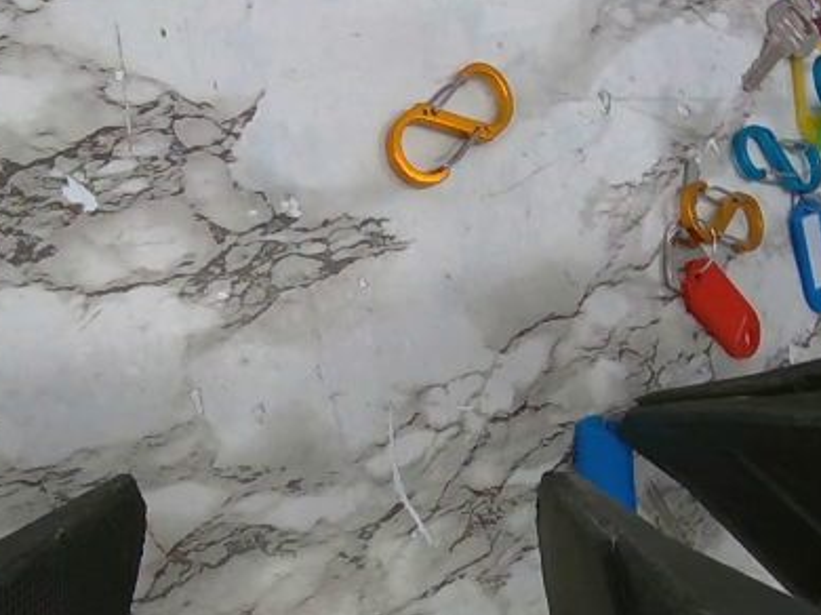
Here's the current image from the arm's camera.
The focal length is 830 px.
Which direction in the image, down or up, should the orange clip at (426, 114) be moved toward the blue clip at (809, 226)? Down
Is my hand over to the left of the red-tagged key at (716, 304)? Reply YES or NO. YES
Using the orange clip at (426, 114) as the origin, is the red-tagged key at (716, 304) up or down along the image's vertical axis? Down
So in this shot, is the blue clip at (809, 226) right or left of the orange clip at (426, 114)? Right
